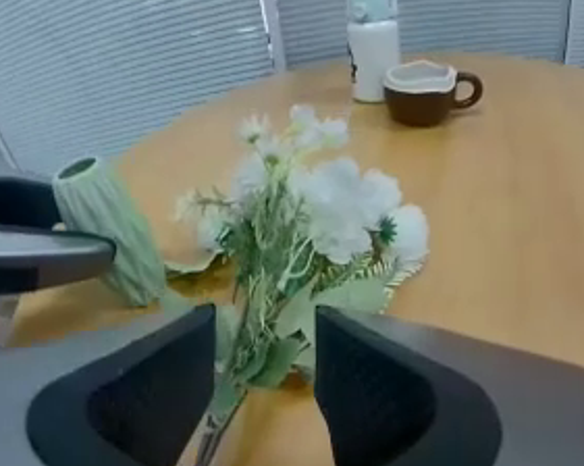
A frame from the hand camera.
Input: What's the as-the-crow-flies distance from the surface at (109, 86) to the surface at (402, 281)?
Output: approximately 97.9 cm
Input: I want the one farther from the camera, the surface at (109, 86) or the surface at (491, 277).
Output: the surface at (109, 86)
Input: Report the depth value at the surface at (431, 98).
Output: approximately 35.8 cm
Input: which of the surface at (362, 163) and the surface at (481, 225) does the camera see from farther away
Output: the surface at (362, 163)
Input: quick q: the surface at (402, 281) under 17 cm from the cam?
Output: no
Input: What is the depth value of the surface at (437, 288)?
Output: approximately 22.1 cm
